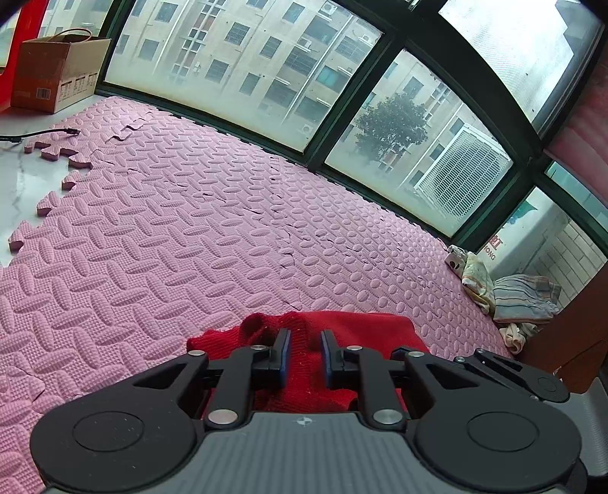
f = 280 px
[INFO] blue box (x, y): no blue box in view
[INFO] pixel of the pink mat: x=171, y=228
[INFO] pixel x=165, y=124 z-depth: 44 cm
